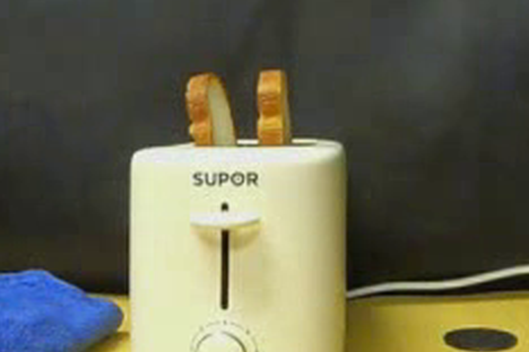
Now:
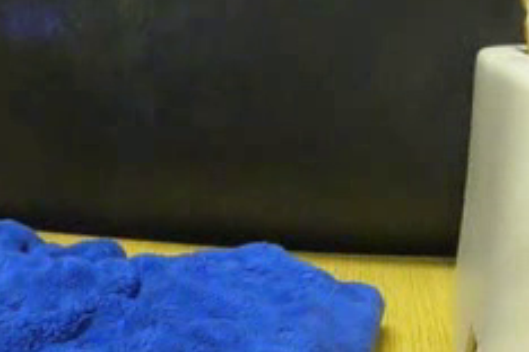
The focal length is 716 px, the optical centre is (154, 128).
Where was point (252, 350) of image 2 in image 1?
[0, 316]
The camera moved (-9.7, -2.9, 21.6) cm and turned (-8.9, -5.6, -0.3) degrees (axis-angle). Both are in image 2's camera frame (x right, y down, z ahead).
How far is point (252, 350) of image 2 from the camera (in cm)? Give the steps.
Match in image 1: (0, 316)
Lens distortion: too large to triangulate
Depth by eye ≈ 27.4 cm
